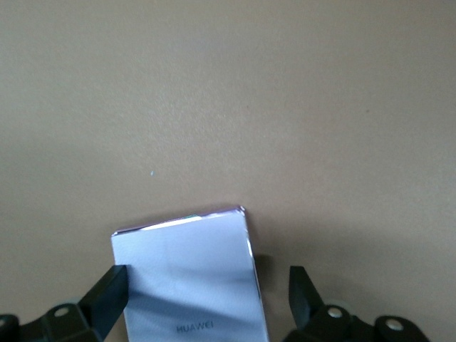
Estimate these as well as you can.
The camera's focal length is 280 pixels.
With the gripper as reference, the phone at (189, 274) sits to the left.
